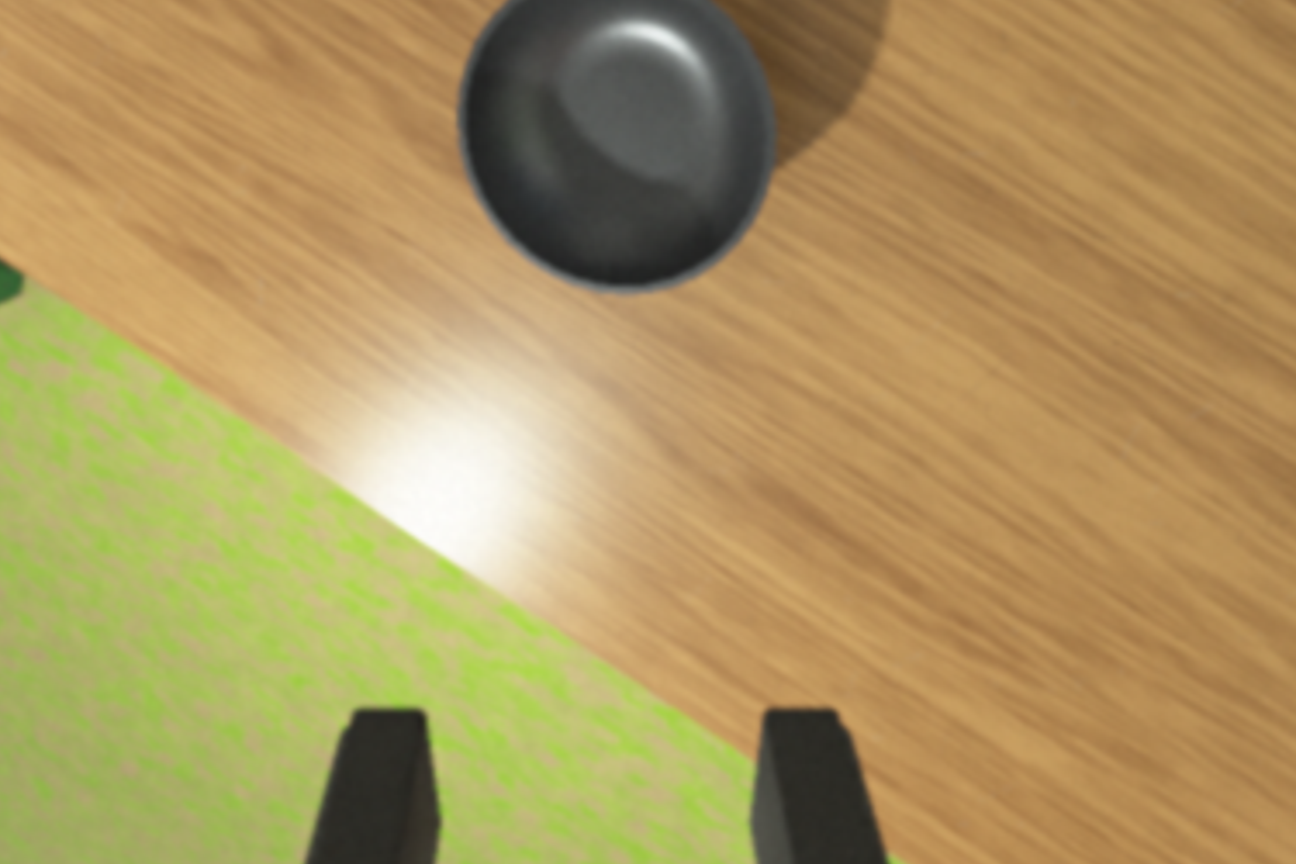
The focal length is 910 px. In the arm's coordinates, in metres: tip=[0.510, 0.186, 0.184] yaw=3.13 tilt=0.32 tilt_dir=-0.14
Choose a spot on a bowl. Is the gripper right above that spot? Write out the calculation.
Bowl: at (616, 129)
Where the gripper would land: (816, 174)
Error right in the image: about -0.070 m
Error up in the image: about 0.012 m
Image right, in the arm's axes = (cos(yaw), sin(yaw)) = (cos(3.13), sin(3.13)) = (-1.000, 0.012)
Image up, in the arm's axes = (-sin(yaw), cos(yaw)) = (-0.012, -1.000)
Move = error right * image right + error up * image up = -0.070 * (-1.000, 0.012) + 0.012 * (-0.012, -1.000) = (0.070, -0.013) m
Target = tip + move = (0.510, 0.186) + (0.070, -0.013) = (0.580, 0.173) m
Distance to move = sqrt(0.070^2 + (-0.013)^2) = 0.071 m
Lined up (within 0.02 m)? 0.071 >= 0.02, so no
